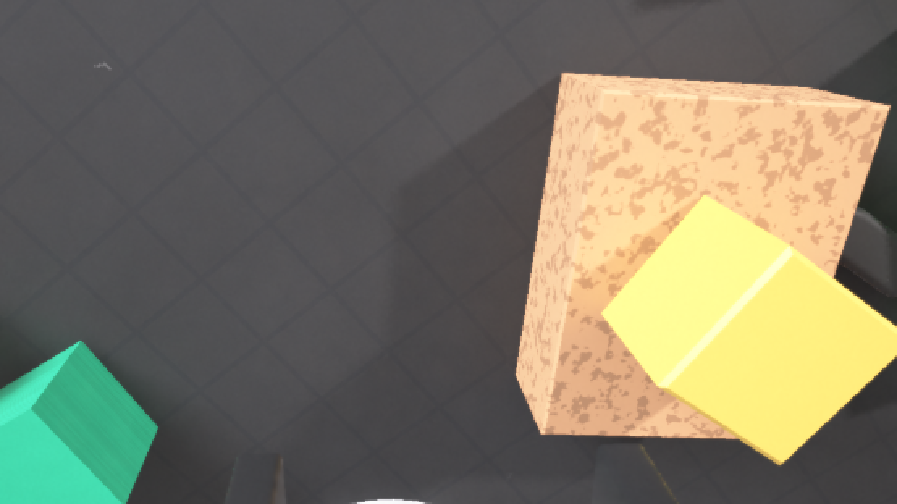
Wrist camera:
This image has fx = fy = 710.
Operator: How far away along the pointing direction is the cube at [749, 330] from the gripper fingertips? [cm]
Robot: 5 cm in the pointing direction.
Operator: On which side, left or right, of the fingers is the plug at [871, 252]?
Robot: From what I can see, right.
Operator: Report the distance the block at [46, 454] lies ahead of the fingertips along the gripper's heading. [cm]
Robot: That'd be 9 cm.
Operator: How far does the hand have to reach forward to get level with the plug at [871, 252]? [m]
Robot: 0.13 m along the approach axis.
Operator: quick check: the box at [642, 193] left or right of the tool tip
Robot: The answer is right.
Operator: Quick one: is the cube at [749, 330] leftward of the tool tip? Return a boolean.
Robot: False
